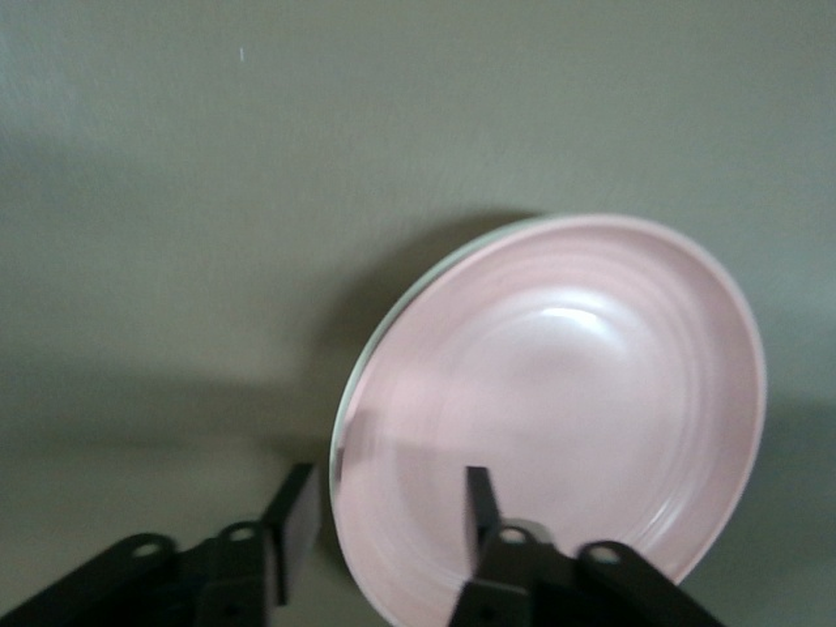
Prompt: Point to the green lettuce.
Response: The camera can't see the green lettuce from here.

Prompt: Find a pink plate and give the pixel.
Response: (575,405)

